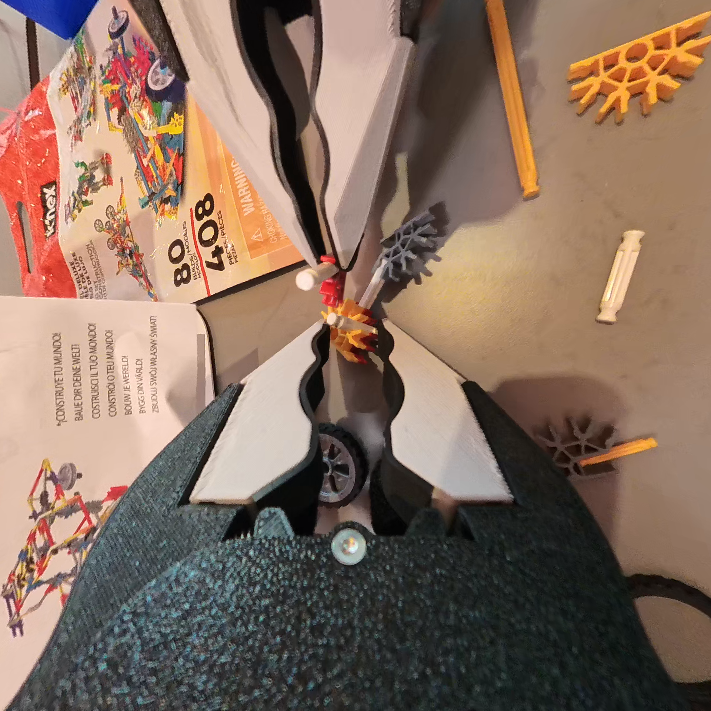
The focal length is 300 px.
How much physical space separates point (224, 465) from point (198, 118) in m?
0.22

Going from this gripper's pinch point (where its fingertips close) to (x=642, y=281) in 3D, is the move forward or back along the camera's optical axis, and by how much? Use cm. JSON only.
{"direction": "back", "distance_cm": 4.0}

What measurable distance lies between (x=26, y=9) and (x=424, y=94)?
13.15 inches

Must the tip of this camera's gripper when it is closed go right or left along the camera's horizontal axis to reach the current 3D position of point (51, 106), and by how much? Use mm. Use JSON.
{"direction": "left", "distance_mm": 272}

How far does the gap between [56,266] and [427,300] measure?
333 mm

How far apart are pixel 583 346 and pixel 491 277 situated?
4.6 centimetres

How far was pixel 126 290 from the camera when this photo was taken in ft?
0.78

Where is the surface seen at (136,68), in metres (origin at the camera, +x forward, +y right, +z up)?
(0.212, -0.156, 0.204)

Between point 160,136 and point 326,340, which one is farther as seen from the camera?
point 160,136

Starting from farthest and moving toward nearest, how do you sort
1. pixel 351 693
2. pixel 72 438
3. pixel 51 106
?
pixel 51 106 > pixel 72 438 > pixel 351 693

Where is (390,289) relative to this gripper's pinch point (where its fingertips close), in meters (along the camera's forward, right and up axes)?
(0.000, 0.018, 0.018)

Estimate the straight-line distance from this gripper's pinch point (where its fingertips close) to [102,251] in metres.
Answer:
0.24

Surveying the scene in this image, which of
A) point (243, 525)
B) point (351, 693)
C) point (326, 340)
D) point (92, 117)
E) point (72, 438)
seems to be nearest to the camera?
point (351, 693)

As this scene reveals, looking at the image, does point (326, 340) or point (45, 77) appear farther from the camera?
point (45, 77)

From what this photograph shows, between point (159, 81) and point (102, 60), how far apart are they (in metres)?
0.07

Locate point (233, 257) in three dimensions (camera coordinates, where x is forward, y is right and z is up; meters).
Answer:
(0.183, -0.074, 0.060)

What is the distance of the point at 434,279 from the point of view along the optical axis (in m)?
0.14

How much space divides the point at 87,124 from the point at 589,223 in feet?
1.17

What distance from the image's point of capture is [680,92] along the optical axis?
10.5 centimetres

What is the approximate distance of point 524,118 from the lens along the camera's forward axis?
121mm

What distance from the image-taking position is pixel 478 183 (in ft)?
0.44

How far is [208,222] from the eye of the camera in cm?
18.8

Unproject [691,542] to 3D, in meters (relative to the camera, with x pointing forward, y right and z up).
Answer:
(0.109, 0.123, -0.069)

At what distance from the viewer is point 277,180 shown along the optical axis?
9.5 centimetres

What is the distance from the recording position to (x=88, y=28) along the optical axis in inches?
9.00

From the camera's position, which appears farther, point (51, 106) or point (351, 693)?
point (51, 106)

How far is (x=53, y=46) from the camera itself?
0.888 feet
